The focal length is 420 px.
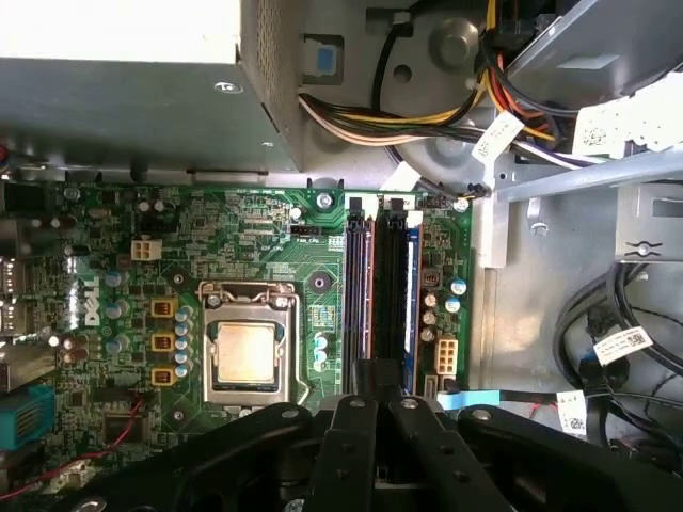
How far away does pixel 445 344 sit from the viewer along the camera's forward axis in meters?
0.220

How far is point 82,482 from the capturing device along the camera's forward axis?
22.9cm

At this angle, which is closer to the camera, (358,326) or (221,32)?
(221,32)

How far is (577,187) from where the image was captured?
15.4 cm

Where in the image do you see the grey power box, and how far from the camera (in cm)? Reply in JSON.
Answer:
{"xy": [116, 96], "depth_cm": 10.1}

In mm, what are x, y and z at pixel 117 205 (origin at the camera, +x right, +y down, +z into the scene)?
(-118, -29, 220)

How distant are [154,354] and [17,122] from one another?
13.4 centimetres

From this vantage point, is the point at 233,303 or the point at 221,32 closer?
the point at 221,32

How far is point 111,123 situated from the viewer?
0.420 feet

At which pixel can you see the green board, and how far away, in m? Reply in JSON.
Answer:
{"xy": [267, 212], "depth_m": 0.222}

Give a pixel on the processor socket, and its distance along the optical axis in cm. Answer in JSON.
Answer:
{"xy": [247, 351], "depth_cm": 22.2}

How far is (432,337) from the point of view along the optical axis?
0.716ft

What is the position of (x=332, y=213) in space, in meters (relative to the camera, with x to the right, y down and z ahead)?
(-0.005, -0.025, 0.223)

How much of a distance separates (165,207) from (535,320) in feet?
0.708

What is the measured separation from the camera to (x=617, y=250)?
184mm

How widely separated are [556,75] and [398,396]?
14.8 cm

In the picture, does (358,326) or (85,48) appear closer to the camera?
(85,48)

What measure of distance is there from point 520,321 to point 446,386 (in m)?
0.065

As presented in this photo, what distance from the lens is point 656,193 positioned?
183 millimetres

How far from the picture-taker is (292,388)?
0.227 m
